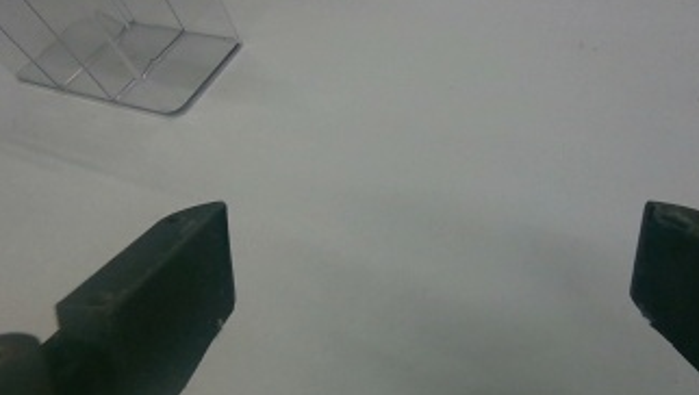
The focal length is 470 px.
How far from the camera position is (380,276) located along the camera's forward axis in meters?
0.159

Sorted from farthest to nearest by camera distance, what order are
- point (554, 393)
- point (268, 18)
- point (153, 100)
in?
point (268, 18)
point (153, 100)
point (554, 393)

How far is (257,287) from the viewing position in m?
0.169

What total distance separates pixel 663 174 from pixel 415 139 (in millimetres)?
90

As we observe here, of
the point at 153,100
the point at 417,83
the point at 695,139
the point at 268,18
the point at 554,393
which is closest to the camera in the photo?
the point at 554,393

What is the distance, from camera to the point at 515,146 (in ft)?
0.579

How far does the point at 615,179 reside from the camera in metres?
0.158

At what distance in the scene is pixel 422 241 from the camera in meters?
0.163

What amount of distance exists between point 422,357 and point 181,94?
17.7 cm

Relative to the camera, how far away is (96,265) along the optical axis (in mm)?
192

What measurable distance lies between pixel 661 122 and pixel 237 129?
175 mm

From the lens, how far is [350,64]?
228 mm

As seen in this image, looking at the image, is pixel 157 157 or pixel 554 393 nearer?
pixel 554 393

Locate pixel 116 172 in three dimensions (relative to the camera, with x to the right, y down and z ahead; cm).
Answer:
(-10.5, -1.1, 22.1)

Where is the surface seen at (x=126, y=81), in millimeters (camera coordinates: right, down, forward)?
(-118, -62, 262)

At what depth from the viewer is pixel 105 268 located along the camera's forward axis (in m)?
0.072

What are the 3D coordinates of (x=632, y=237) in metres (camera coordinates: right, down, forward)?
(0.092, 0.013, 0.145)

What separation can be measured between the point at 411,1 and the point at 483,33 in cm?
4.9

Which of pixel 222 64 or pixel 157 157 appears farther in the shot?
pixel 222 64

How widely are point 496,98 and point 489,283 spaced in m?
0.084

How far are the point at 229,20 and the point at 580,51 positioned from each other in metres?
0.178

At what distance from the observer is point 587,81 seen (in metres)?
0.186
